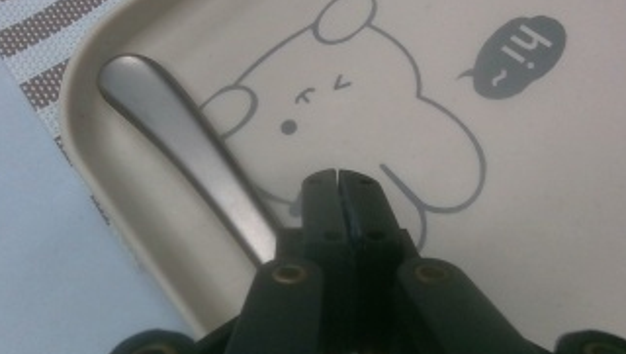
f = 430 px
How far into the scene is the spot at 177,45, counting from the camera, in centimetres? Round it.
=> 13
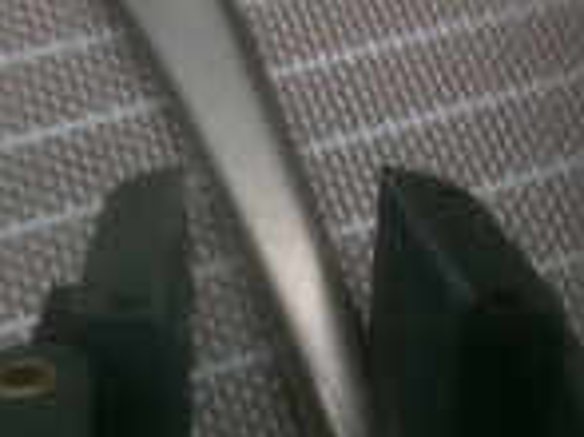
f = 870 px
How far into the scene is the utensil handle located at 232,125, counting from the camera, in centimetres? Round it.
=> 12
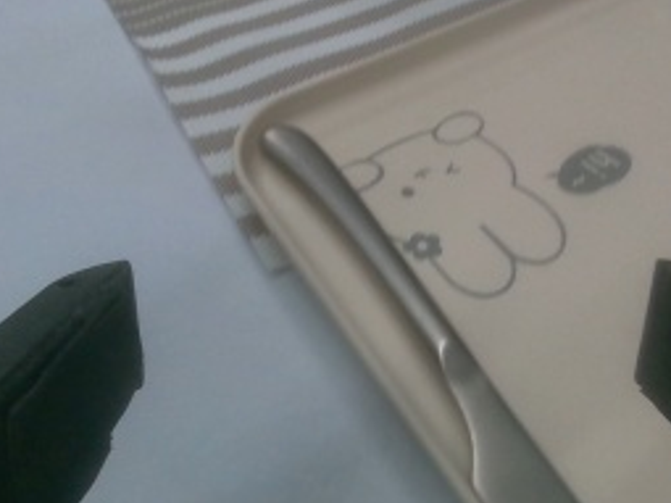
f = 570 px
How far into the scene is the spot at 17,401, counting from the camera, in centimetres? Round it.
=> 6
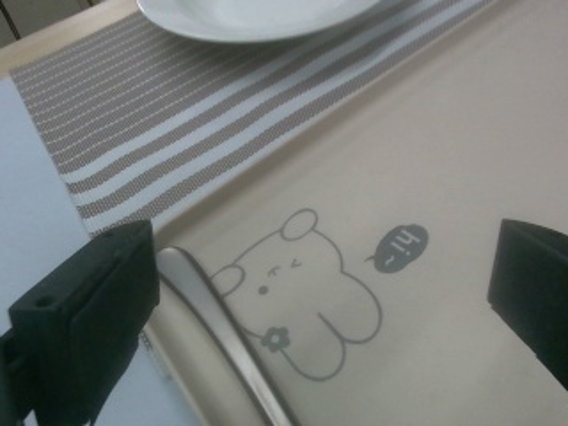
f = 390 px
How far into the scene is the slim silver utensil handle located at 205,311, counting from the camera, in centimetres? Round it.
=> 18
